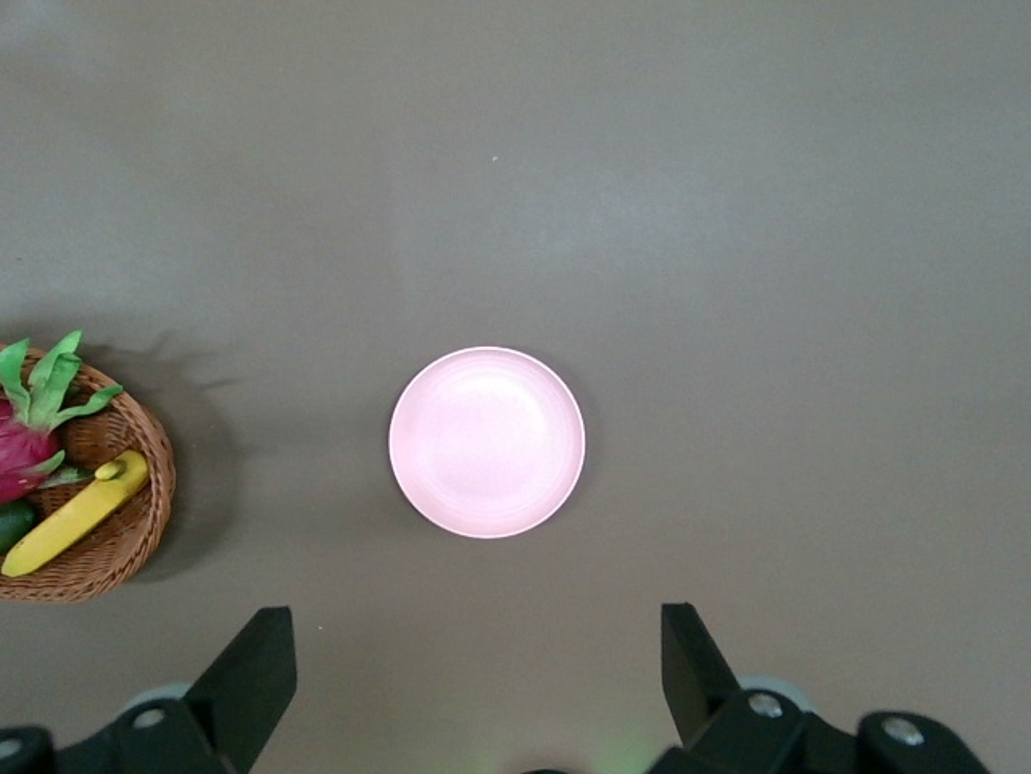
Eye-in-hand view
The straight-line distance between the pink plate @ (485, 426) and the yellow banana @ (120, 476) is 337 millimetres.
